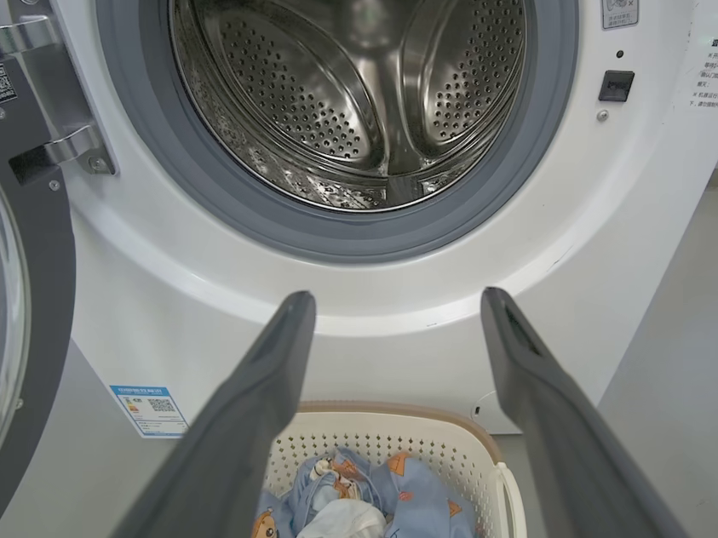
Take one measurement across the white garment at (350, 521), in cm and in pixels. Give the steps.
Physical size ≈ 6.8 cm
Endpoints: (311, 521), (385, 521)
Size in pixels = 385 − 311 = 74 px
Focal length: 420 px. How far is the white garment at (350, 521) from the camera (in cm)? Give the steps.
Distance from the camera = focal length × physical size / size in pixels = 420 × 6.8 / 74 = 38.6 cm
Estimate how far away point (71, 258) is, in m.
0.289
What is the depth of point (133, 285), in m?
0.365
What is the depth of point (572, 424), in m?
0.068
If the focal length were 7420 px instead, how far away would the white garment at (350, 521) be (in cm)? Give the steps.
Distance from the camera = focal length × physical size / size in pixels = 7420 × 6.8 / 74 = 681.8 cm
